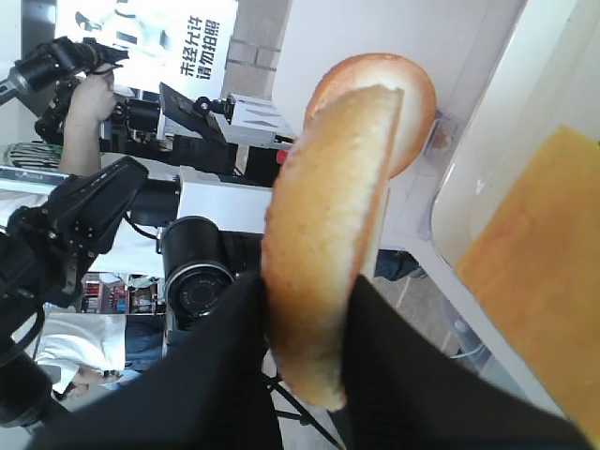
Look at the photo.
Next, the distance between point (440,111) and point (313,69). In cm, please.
About 27.2 centimetres, straight-line.
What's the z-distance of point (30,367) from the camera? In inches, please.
I'd estimate 17.8 inches.
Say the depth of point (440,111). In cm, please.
Roughly 32.6 centimetres.
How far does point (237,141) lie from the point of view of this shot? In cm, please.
Close to 134.4 centimetres.
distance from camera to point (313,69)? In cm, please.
56.3 centimetres from the camera.
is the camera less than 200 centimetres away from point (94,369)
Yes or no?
No.
